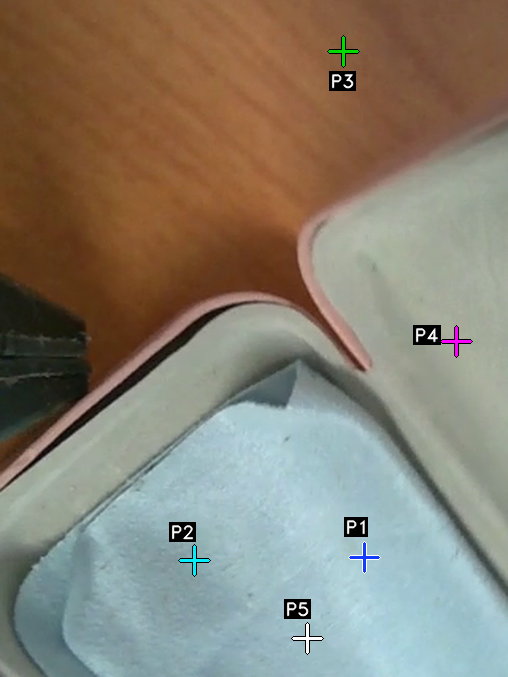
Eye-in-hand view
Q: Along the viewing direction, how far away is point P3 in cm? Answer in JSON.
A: {"estimate_cm": 10.5}
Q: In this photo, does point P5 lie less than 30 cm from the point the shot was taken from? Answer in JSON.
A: {"estimate": true}
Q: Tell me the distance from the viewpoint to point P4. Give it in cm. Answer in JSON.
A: {"estimate_cm": 10.6}
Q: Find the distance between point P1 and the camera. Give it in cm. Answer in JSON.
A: {"estimate_cm": 10.3}
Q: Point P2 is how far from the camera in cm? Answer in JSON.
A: {"estimate_cm": 10.0}
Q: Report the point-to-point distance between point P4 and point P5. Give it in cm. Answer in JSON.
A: {"estimate_cm": 5.7}
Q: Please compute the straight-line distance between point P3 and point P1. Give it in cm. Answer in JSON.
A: {"estimate_cm": 8.6}
